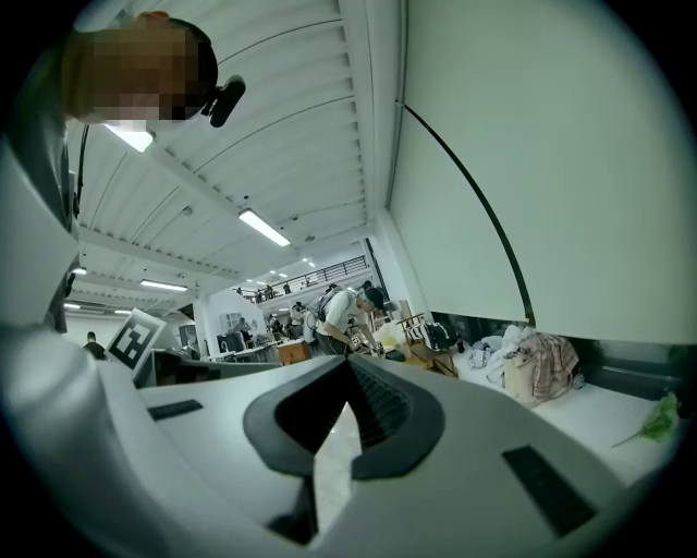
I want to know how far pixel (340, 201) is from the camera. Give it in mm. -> 2730mm
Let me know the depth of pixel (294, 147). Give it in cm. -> 151.4cm
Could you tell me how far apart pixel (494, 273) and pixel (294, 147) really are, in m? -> 2.184m
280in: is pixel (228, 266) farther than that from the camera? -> no
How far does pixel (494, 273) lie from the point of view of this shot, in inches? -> 33.1in
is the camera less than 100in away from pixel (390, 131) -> yes
